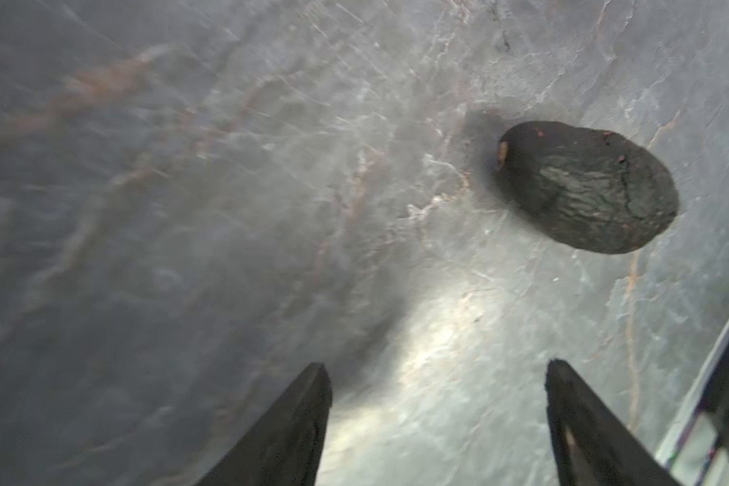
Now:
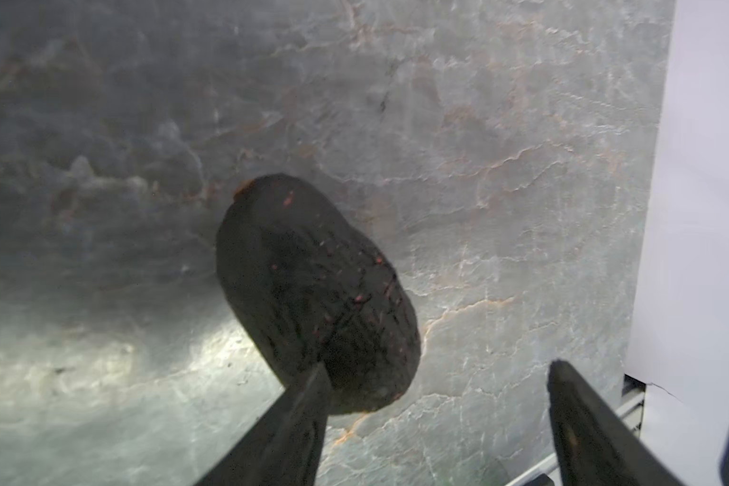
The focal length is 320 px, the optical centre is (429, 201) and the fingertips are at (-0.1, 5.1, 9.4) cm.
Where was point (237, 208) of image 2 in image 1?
[516, 162]
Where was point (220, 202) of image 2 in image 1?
[475, 181]
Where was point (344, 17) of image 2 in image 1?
[449, 6]
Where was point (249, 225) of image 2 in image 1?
[533, 163]
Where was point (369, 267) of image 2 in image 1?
[606, 140]
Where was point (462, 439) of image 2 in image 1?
[709, 240]
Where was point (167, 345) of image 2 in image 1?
[509, 280]
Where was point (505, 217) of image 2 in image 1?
[632, 53]
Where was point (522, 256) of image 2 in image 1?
[664, 73]
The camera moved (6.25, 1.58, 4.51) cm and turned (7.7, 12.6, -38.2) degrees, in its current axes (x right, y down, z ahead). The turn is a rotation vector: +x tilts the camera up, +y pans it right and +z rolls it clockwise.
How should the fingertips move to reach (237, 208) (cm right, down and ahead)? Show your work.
Same point in image 1: (516, 162)
Lens distortion: small
With the camera's turn undone = (516, 162) rotated by (-7.7, -12.6, 38.2) degrees = (440, 241)
Shift in x = 440 − 237 = 203 px
Pixels from centre = 440 − 429 = 11 px
Depth = (focal length × move right − pixels from centre × move ahead) / shift = (320 × 6.25 − 11 × 4.51) / 203 = (2000 − 49.61) / 203 = 1950.39 / 203 = 9.6 cm
Right of the camera = (x − centre x) × depth / focal length = (237 − 429) × 9.6 / 320 = -5.8 cm
Down from the camera = (y − centre y) × depth / focal length = (208 − 201) × 9.6 / 320 = 0.2 cm
From the fingertips = (right, down, depth) − fingertips = (-5.8, 0.2, 9.6) − (-0.1, 5.1, 9.4) = (-5.7, -4.9, 0.2) cm
Would the fingertips close on that exact spot? no
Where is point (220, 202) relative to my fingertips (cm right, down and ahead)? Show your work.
Same point in image 1: (475, 181)
Lens distortion: small
With the camera's turn undone = (475, 181) rotated by (-7.7, -12.6, 38.2) degrees = (398, 231)
Shift in x = 398 − 220 = 178 px
Pixels from centre = 398 − 429 = -31 px
Depth = (focal length × move right − pixels from centre × move ahead) / shift = (320 × 6.25 − (-31) × 4.51) / 178 = (2000 − (-139.81)) / 178 = 2139.81 / 178 = 12.0 cm
Right of the camera = (x − centre x) × depth / focal length = (220 − 429) × 12.0 / 320 = -7.8 cm
Down from the camera = (y − centre y) × depth / focal length = (202 − 201) × 12.0 / 320 = 0.0 cm
From the fingertips = (right, down, depth) − fingertips = (-7.8, 0.0, 12.0) − (-0.1, 5.1, 9.4) = (-7.7, -5.1, 2.6) cm
Would the fingertips close on that exact spot? no
